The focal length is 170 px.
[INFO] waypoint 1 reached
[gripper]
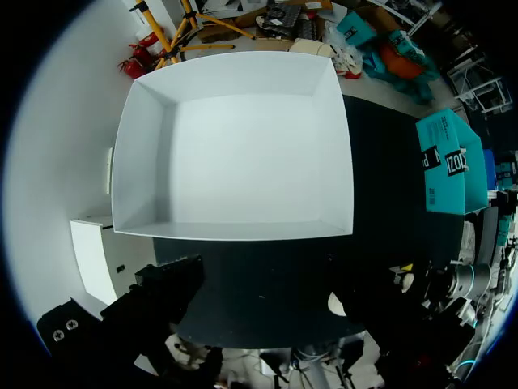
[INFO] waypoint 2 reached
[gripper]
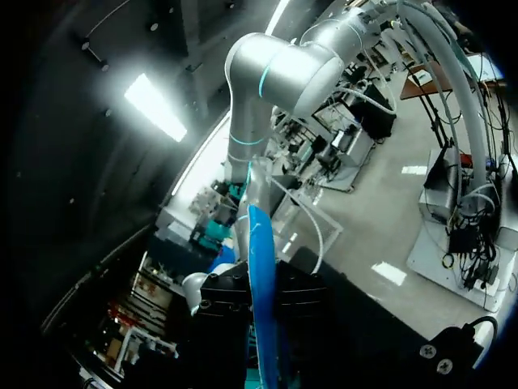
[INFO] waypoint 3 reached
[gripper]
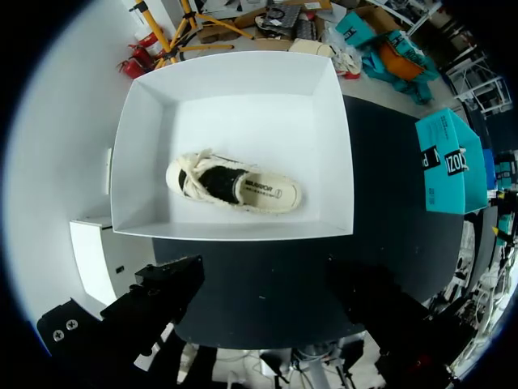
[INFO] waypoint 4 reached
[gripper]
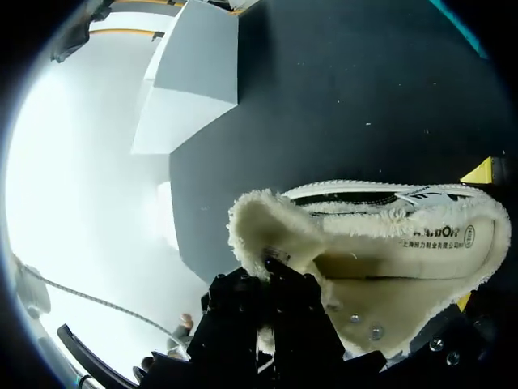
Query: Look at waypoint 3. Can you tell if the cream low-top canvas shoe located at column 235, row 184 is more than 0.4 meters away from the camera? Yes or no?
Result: no
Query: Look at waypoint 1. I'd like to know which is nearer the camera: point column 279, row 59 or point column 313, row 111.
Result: point column 279, row 59
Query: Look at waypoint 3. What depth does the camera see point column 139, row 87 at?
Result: about 0.222 meters
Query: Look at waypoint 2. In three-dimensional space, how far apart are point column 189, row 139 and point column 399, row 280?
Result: about 4.881 meters
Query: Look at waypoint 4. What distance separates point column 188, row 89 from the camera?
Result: about 0.181 meters
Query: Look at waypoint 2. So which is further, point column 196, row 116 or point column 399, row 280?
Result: point column 196, row 116
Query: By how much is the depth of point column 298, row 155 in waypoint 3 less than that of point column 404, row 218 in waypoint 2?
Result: 0.584 meters
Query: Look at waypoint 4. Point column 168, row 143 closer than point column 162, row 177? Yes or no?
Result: yes
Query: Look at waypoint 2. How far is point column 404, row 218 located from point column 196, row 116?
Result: about 4.298 meters
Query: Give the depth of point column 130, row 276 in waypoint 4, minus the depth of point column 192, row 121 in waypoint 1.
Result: 0.601 meters
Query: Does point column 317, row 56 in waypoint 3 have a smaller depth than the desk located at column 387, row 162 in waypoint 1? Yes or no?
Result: yes
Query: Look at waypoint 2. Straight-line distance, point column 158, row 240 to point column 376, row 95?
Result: about 2.930 meters
